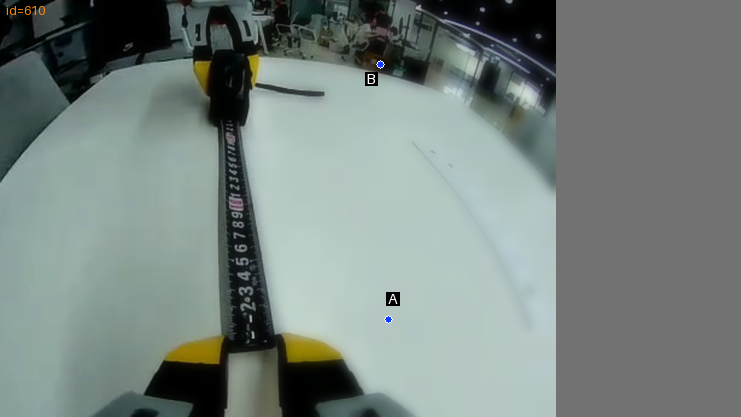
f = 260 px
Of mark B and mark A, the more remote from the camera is mark B.
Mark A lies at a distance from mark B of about 474.1 cm.
